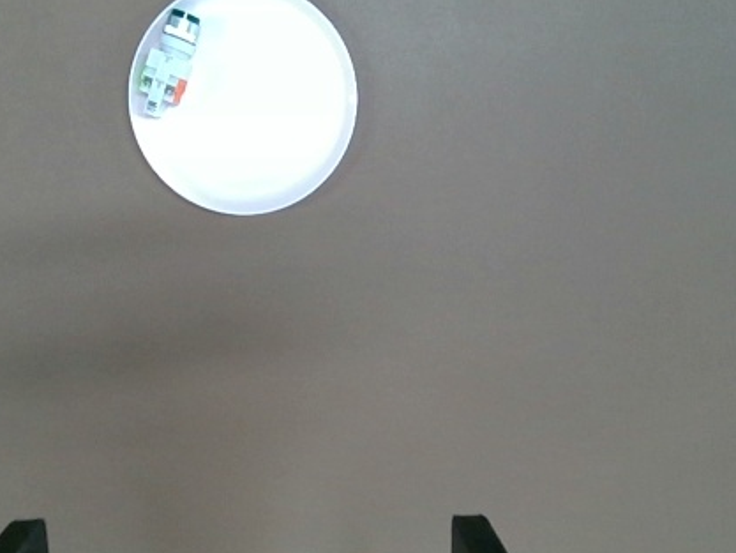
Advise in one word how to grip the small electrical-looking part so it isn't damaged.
Gently
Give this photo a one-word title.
Leftover
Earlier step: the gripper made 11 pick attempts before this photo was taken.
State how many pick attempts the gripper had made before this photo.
The gripper had made 11 pick attempts.
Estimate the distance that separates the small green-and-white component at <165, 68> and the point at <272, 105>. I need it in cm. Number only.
9.3
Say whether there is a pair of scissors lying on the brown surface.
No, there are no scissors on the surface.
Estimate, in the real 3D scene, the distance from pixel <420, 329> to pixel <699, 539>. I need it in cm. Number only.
36.5
